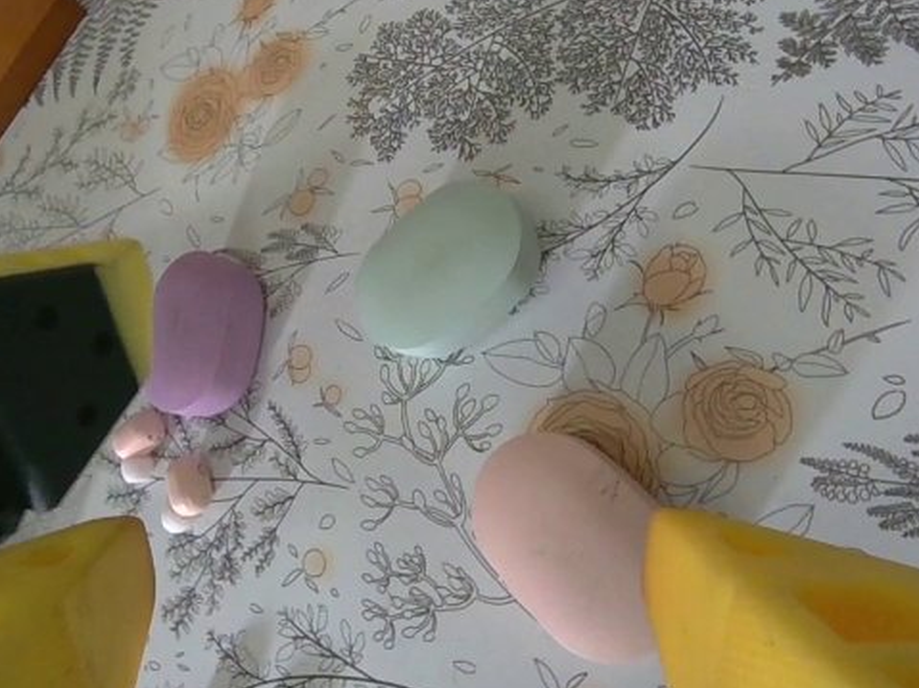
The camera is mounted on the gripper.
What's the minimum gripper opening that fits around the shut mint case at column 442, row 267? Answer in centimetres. Around 5.9 cm.
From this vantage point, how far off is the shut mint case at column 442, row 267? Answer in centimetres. Around 22.0 cm.
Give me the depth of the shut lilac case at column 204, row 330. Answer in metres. Around 0.261 m.
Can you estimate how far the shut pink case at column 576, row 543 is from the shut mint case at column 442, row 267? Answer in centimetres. Around 8.3 cm.
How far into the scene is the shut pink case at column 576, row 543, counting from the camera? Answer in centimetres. Around 18.0 cm.
